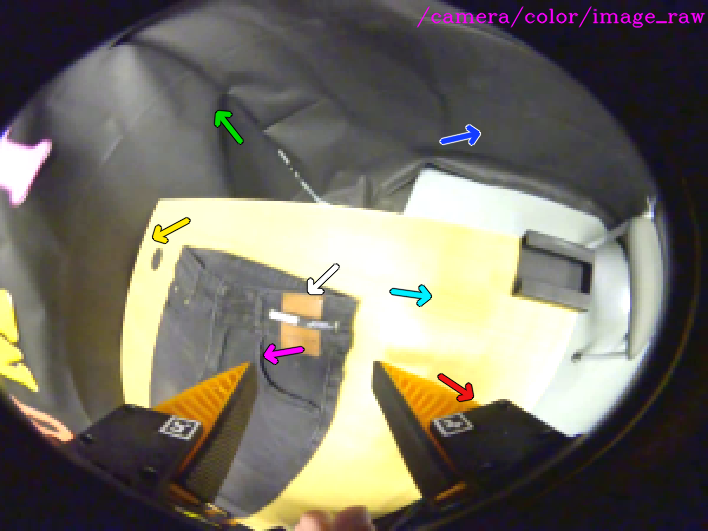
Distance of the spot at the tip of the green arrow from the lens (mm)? I'd estimate 459 millimetres.
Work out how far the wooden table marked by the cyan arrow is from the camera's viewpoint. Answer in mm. I'd say 174 millimetres.
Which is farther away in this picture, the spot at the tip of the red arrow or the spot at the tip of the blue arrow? The spot at the tip of the blue arrow sits farther back.
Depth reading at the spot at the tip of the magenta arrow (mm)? The depth is 197 millimetres.
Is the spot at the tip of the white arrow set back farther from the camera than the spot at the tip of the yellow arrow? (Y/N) N
